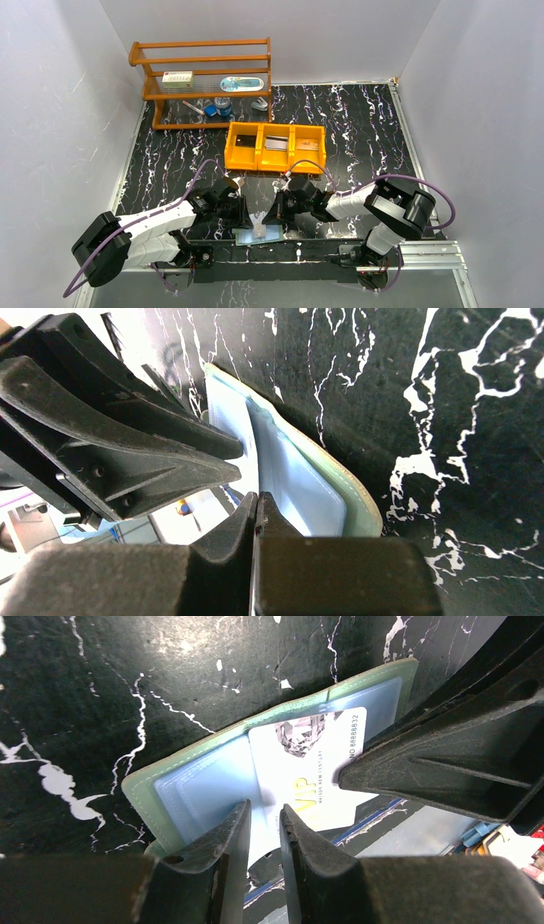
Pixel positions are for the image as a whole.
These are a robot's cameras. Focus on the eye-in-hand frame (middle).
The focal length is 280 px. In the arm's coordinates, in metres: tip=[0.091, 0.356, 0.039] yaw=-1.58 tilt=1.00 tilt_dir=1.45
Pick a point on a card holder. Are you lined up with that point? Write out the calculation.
Card holder: at (302, 487)
Going straight down, the gripper lands at: (283, 484)
Error right in the picture ≈ 0.016 m
Error up in the picture ≈ 0.013 m
Picture right, in the arm's axes = (cos(yaw), sin(yaw)) = (cos(-1.58), sin(-1.58)) = (-0.009, -1.000)
Picture up, in the arm's axes = (-sin(yaw), cos(yaw)) = (1.000, -0.009)
Move = error right × picture right + error up × picture up = 0.016 × (-0.009, -1.000) + 0.013 × (1.000, -0.009) = (0.013, -0.016) m
Target = tip + move = (0.091, 0.356) + (0.013, -0.016) = (0.104, 0.340) m
Length of the move = √(0.013² + (-0.016)²) = 0.021 m
Lined up (within 0.02 m)? 0.021 ≥ 0.02, so no
